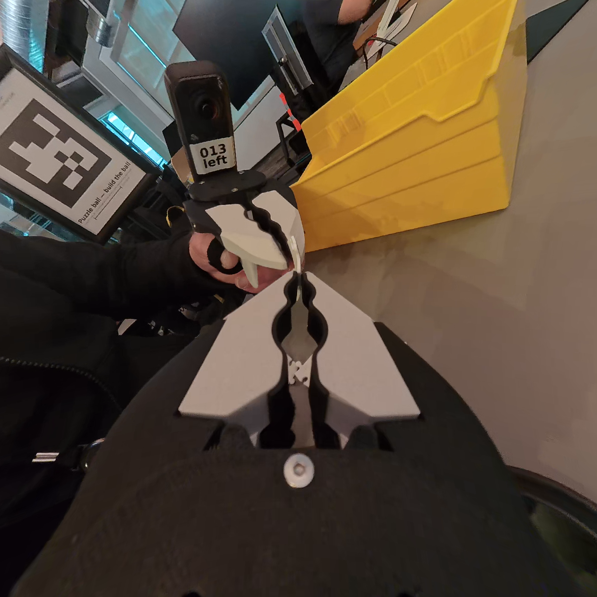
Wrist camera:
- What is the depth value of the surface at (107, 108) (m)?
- 4.502 meters
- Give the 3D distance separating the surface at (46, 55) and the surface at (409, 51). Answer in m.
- 5.811 meters
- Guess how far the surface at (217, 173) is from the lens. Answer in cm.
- 24.8 centimeters
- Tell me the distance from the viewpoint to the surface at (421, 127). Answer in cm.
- 16.3 centimeters
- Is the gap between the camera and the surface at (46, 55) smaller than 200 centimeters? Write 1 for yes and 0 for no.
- 0
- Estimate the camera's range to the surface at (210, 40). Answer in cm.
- 283.4 centimeters
